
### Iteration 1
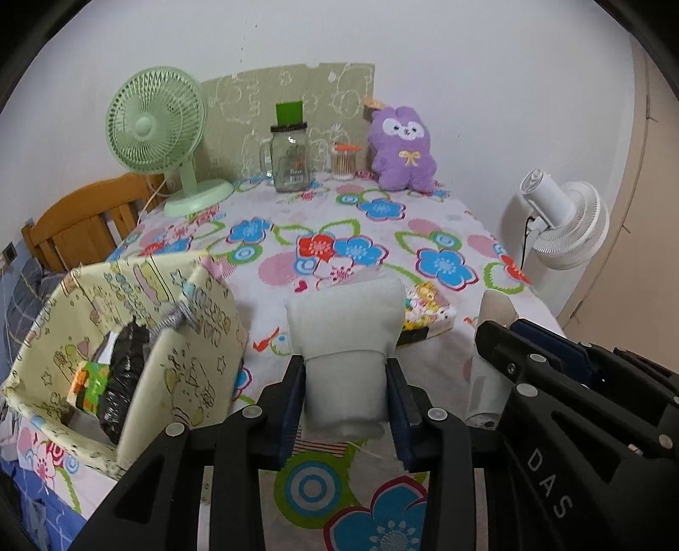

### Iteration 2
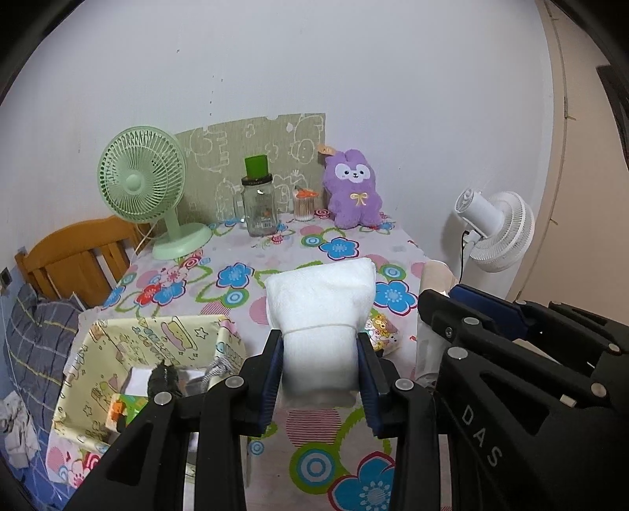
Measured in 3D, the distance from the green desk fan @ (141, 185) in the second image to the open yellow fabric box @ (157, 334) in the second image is 32.3 cm.
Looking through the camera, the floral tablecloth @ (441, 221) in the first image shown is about 40.1 cm away.
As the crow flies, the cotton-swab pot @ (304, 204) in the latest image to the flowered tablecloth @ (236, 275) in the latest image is 27.2 cm.
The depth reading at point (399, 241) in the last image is 53.0 cm.
